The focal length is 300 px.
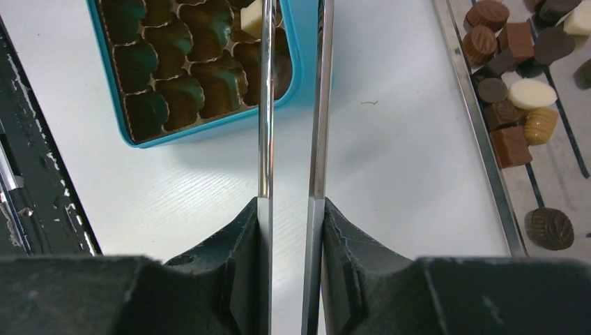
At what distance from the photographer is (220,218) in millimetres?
294

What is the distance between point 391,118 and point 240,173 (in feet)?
0.52

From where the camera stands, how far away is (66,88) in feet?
1.12

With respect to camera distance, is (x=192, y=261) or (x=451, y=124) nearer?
(x=192, y=261)

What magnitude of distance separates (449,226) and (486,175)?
0.06m

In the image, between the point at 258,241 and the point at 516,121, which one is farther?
the point at 516,121

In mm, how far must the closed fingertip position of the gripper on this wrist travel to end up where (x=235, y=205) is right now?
157

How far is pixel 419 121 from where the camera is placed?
0.958 ft

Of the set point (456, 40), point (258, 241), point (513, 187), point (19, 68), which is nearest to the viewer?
point (258, 241)

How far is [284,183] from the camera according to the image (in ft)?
0.96

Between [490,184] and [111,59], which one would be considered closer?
[111,59]

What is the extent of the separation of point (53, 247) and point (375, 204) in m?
0.33

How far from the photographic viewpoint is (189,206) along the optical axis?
299 millimetres

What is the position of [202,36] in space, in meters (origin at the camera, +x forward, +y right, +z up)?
(0.246, -0.075, 0.108)

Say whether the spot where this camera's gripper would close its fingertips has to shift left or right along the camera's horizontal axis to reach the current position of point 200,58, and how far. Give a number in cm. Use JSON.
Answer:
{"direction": "left", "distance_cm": 7.5}

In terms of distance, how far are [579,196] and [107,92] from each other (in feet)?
1.57

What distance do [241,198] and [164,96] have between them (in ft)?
0.38

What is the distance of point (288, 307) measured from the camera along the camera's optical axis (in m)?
0.27

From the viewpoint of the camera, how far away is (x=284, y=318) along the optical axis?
27.0 cm

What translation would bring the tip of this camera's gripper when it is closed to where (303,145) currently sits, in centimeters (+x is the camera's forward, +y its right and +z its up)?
(15.0, 1.1, 4.0)

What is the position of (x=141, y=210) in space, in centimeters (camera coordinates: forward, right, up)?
(30.4, -15.4, -4.2)

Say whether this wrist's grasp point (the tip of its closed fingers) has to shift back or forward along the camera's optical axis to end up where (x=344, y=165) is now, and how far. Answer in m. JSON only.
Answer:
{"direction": "forward", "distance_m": 0.142}

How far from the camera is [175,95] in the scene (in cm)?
24.9

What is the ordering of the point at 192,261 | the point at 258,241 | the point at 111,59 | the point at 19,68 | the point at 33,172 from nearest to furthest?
the point at 192,261, the point at 258,241, the point at 111,59, the point at 33,172, the point at 19,68

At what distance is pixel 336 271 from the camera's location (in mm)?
77

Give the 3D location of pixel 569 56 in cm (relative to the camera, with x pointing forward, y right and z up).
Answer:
(28.7, 26.4, 10.8)

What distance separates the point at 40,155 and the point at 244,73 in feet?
0.85
